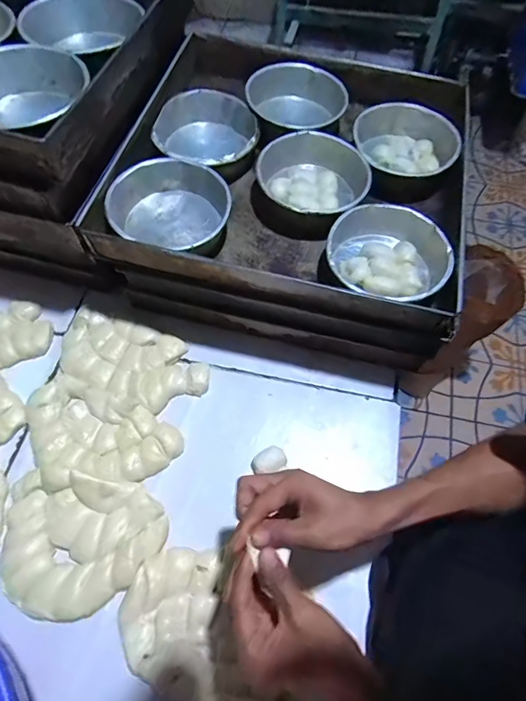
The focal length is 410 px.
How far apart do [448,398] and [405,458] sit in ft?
0.922

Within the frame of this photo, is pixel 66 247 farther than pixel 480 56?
No

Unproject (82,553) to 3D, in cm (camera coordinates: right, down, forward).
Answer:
(-21.1, 23.8, 48.0)

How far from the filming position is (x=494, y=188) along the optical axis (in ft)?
6.357

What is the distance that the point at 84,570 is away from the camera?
47.2 cm

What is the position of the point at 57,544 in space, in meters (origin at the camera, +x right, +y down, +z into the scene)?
(-0.242, 0.229, 0.483)

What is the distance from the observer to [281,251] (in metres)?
0.558

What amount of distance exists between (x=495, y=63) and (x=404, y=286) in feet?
7.419

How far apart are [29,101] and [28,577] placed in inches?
22.63

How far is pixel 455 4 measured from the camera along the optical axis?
1910 millimetres

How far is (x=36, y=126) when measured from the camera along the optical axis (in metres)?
0.442

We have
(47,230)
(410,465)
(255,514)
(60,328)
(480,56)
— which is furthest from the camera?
(480,56)

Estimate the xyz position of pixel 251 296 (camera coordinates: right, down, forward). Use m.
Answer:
(-0.015, -0.069, 0.525)

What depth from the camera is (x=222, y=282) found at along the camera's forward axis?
1.694 feet

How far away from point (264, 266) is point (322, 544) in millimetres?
347

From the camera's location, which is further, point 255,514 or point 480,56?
point 480,56

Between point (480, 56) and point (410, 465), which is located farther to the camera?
point (480, 56)

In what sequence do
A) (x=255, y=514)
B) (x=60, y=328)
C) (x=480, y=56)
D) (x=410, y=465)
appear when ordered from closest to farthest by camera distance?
(x=255, y=514), (x=60, y=328), (x=410, y=465), (x=480, y=56)

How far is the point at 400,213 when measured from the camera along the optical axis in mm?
539

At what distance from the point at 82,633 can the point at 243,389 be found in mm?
347

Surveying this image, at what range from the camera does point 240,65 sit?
722mm

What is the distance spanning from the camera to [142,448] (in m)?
0.525

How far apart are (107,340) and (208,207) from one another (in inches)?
9.60
